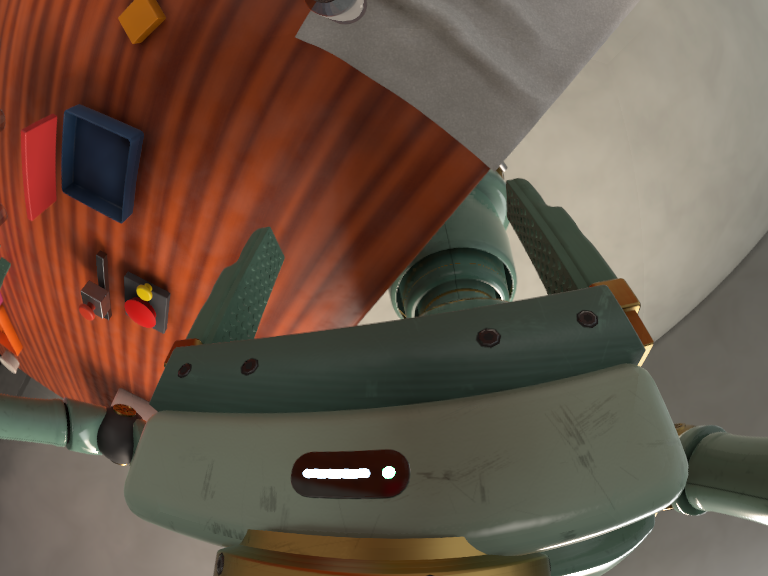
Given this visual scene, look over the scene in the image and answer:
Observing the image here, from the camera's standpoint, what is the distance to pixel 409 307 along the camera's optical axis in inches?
28.62

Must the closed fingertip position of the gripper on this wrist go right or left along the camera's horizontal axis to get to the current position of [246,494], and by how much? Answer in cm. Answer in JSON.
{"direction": "left", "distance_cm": 2.4}

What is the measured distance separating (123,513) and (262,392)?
7.710ft

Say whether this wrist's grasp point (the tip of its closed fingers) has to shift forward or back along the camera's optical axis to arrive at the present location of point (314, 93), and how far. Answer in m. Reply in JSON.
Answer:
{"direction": "forward", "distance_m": 0.144}

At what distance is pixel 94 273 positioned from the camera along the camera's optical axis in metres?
0.45

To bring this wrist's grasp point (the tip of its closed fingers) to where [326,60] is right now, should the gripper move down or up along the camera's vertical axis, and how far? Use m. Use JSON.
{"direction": "up", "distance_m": 0.193}

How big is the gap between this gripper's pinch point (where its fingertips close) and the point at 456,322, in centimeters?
9.4

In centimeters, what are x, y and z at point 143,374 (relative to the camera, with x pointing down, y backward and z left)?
(22.1, -67.1, 61.5)

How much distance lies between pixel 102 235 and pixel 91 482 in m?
2.01

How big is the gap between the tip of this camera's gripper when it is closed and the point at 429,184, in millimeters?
235

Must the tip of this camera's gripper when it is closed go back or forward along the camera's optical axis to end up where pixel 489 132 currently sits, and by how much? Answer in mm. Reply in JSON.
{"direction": "forward", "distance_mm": 168}

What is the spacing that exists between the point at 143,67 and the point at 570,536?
47.0 cm

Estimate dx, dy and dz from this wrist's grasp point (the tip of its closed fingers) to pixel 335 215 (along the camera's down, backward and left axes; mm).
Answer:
(-56, -242, 60)

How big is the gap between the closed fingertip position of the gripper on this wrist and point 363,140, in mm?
220

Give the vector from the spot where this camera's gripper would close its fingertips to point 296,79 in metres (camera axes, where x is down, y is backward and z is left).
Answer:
(-0.180, -0.133, 0.090)

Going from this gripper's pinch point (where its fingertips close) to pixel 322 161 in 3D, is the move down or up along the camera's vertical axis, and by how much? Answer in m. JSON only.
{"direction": "up", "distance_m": 0.109}

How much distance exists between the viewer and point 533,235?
0.366 feet

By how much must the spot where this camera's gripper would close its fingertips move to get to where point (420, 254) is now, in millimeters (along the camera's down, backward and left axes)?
(-40, -552, -76)

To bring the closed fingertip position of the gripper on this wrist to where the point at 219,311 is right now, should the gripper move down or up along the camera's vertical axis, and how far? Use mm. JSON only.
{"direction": "down", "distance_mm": 40}

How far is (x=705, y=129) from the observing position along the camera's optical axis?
2.749ft
